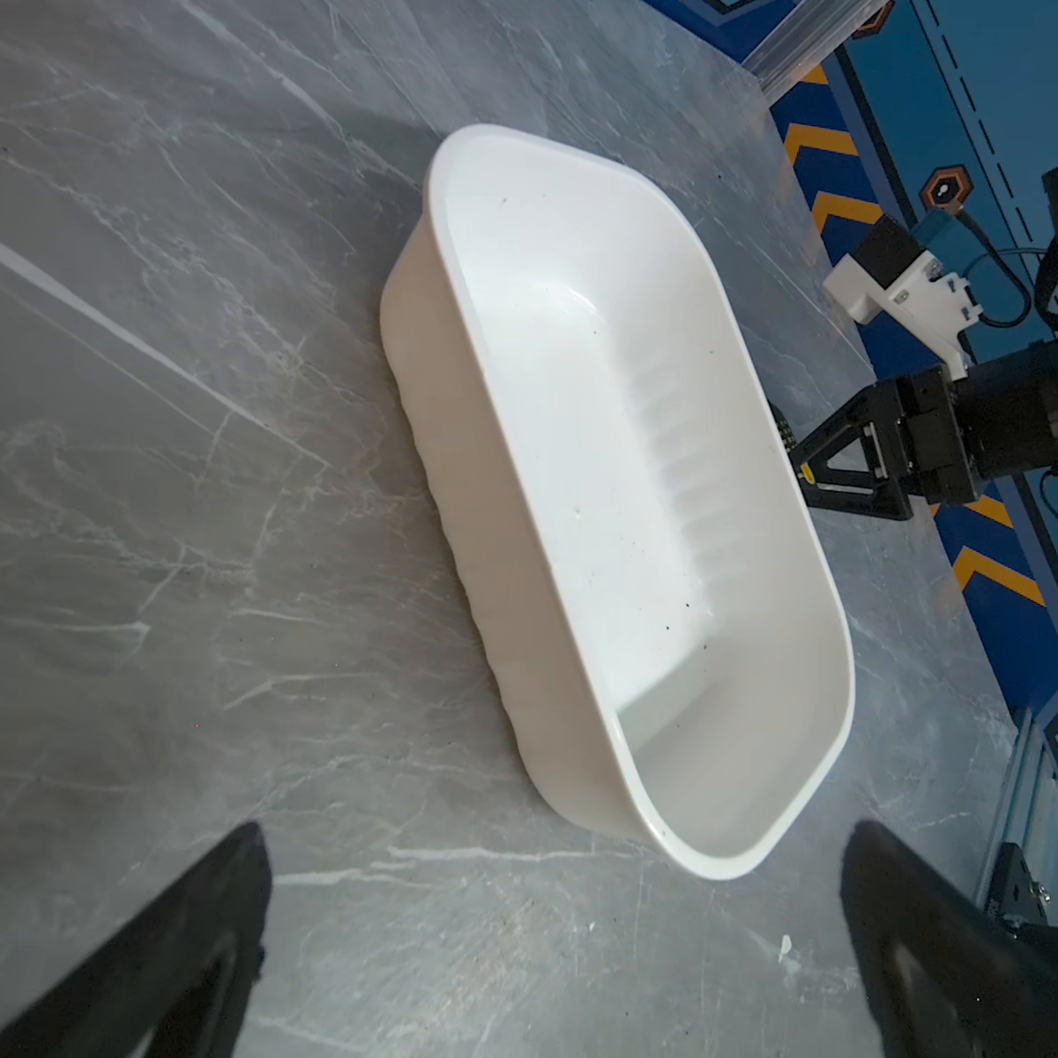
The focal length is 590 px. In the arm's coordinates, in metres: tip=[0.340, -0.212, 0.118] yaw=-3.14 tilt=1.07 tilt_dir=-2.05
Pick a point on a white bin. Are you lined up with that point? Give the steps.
White bin: pixel (655, 604)
Going straight down, the gripper lands at: (334, 835)
Offset right in the picture ≈ 0.138 m
Offset up in the picture ≈ 0.090 m
Picture right, in the arm's axes = (cos(yaw), sin(yaw)) = (cos(-3.14), sin(-3.14)) = (-1.000, -0.002)
Picture up, in the arm's axes = (-sin(yaw), cos(yaw)) = (0.002, -1.000)
Move = offset right · picture right + offset up · picture up = 0.138 · (-1.000, -0.002) + 0.090 · (0.002, -1.000) = (-0.138, -0.090) m
Goal = tip + move = (0.340, -0.212) + (-0.138, -0.090) = (0.202, -0.302) m
Distance to move = √((-0.138)² + (-0.090)²) = 0.165 m
Lined up (within 0.02 m)? 0.165 ≥ 0.02, so no
